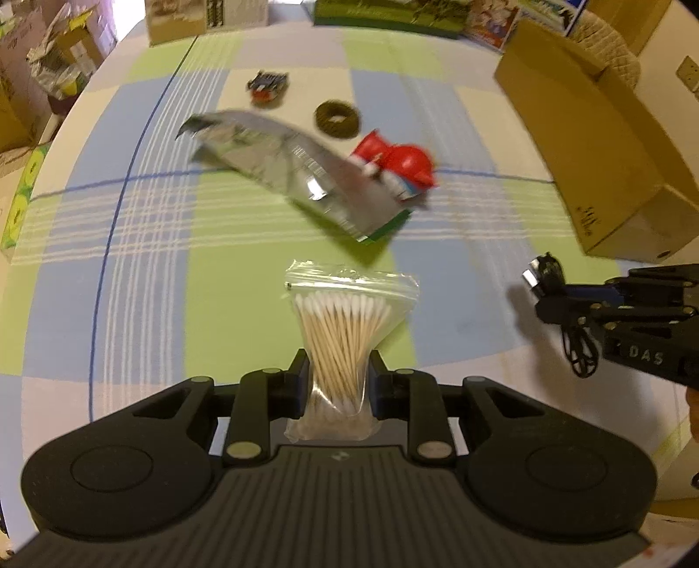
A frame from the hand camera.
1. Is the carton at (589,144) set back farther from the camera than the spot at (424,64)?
no
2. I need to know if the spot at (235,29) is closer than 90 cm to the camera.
yes
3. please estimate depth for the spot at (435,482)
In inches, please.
1.9 in
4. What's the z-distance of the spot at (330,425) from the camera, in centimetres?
13.6 cm
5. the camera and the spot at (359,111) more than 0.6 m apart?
no
